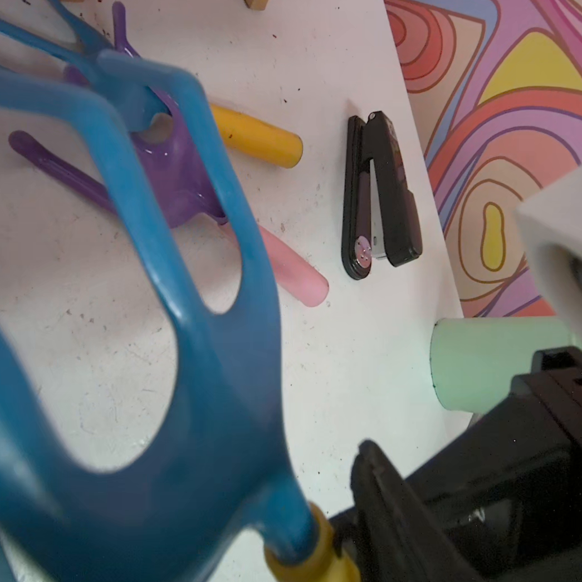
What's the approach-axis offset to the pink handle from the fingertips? About 170 mm, forward only.
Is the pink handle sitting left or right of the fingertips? For the pink handle, it's right.
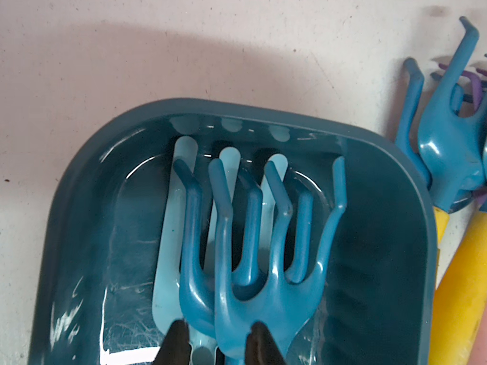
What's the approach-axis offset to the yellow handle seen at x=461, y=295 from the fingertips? About 67 mm, forward only.
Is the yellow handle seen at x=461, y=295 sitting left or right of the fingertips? For the yellow handle seen at x=461, y=295, it's right.
